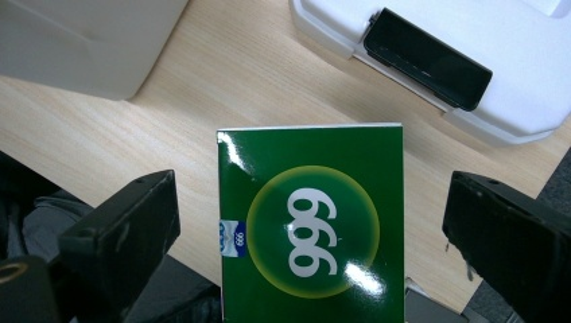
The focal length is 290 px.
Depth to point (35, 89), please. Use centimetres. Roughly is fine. Point (35, 89) sits about 20 cm away.
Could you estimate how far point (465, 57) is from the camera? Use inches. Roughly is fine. It's roughly 6 in from the lens.
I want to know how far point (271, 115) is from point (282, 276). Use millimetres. About 109 mm apart.
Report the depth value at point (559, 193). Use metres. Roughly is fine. I'd estimate 0.79 m.
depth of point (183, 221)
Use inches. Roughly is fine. 8 in, roughly.
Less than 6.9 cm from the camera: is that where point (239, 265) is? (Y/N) N
